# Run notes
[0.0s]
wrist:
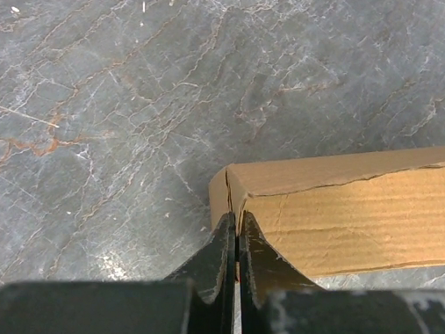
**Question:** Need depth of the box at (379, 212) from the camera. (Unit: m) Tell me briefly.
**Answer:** The camera is 0.180 m from the box at (379, 212).

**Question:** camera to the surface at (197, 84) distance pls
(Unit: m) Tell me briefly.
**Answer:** Estimated at 0.248 m.

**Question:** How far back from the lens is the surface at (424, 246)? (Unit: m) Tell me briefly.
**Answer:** About 0.174 m.

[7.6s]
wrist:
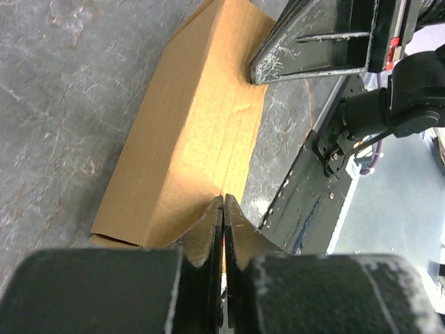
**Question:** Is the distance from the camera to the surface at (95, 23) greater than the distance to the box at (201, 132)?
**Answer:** yes

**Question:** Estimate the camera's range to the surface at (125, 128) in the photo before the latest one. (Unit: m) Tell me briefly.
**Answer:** Approximately 0.239 m.

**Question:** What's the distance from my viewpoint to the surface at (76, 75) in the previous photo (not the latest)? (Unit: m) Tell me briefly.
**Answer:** Approximately 0.239 m.

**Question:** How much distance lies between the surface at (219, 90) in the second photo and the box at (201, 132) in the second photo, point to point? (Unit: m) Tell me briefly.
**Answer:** Around 0.030 m.

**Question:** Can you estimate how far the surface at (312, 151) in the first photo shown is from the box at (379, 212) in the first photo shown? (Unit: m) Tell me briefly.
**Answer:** Around 0.082 m, point to point.

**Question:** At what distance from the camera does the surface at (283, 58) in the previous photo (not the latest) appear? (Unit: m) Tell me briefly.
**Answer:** Estimated at 0.257 m.

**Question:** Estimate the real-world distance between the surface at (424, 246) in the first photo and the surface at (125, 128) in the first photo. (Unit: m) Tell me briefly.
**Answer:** I'd say 0.197 m.

